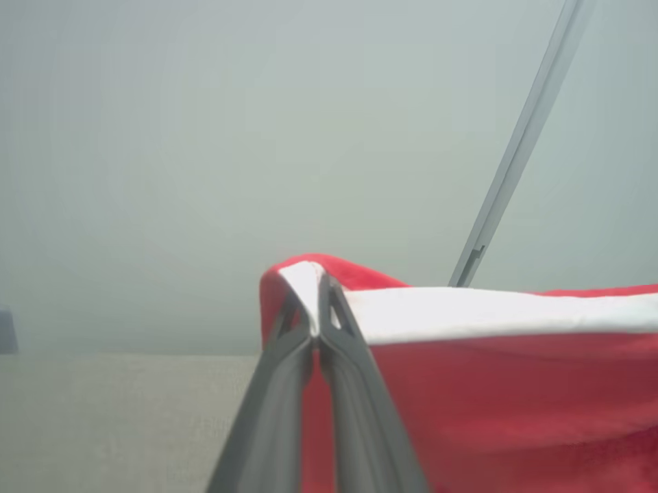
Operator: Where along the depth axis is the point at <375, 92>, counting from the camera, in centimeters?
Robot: about 56.5 centimeters
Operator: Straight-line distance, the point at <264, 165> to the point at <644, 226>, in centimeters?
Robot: about 103.6 centimeters
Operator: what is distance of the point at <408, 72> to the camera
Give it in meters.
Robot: about 0.566 meters
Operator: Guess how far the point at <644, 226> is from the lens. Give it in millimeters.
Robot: about 919 millimeters
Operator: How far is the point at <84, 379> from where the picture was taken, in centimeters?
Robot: about 34.3 centimeters
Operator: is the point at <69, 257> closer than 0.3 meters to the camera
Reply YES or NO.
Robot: NO
